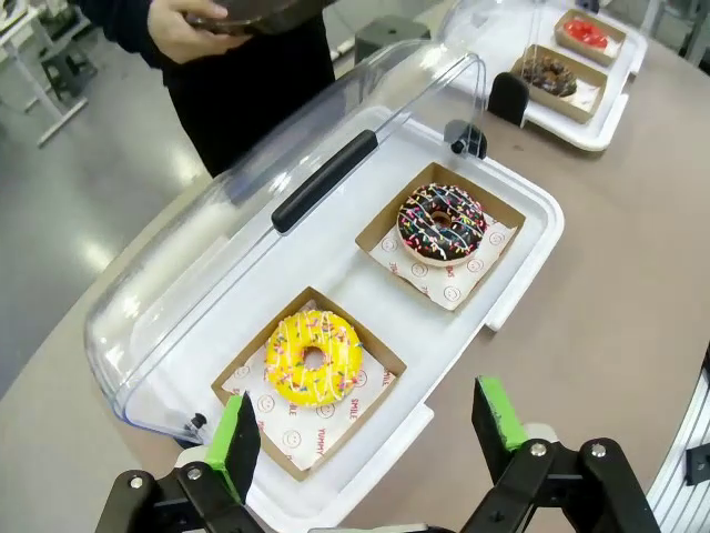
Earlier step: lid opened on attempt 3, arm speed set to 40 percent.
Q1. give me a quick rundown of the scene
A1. Two white trays with clear covers sit on a table, holding donuts in small cardboard boxes. A person in dark clothes stands behind the table holding a dark container. Gripper fingers show at the bottom of the frame.

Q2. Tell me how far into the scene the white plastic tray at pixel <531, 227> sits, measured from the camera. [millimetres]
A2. 424 millimeters

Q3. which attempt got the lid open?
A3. attempt 3

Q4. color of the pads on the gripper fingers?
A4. bright green

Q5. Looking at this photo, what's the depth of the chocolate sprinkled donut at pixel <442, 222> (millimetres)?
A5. 425 millimeters

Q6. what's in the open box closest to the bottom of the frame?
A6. a sprinkled donut

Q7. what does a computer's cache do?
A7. It keeps recently or often used data close by so it can be accessed faster.

